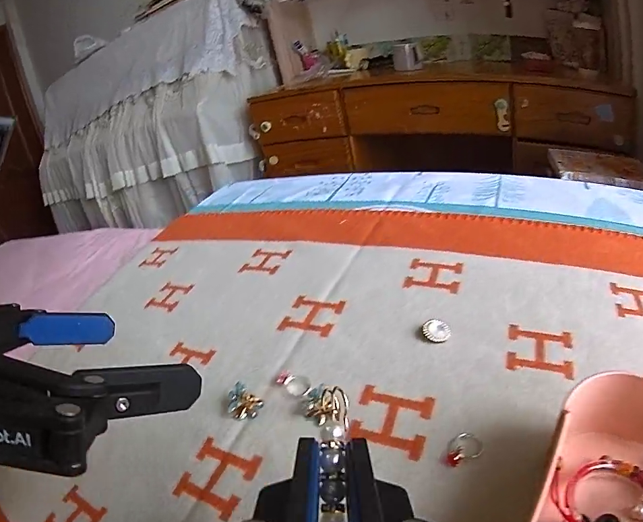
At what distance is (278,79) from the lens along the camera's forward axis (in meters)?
1.543

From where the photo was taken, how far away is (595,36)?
2.916ft

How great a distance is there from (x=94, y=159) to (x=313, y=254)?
5.706 ft

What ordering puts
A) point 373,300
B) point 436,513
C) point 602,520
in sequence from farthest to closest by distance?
1. point 373,300
2. point 436,513
3. point 602,520

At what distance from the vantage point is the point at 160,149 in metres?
1.474

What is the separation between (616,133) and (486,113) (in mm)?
361

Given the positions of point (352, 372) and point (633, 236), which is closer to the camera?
point (352, 372)

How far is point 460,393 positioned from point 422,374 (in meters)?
0.029

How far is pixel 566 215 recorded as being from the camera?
1.264 feet

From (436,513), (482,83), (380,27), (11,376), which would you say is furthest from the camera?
(380,27)

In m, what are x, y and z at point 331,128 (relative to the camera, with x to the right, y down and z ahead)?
(0.031, -0.421, 1.256)

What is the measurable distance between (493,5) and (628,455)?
5.270 feet

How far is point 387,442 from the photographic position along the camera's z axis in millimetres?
209

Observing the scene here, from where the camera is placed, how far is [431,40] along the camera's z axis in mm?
1426

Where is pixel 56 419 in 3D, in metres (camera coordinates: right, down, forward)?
(-0.073, 0.040, 0.090)

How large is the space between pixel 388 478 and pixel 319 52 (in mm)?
1708

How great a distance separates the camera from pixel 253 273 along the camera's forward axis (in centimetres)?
40.5

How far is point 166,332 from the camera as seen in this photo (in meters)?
0.353

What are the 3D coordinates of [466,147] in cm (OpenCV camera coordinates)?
(41.4, -34.6, 112.3)

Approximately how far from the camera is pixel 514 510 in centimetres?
15.5

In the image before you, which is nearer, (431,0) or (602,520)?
(602,520)

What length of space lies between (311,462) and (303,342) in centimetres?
20.0

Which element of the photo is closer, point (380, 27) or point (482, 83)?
point (482, 83)
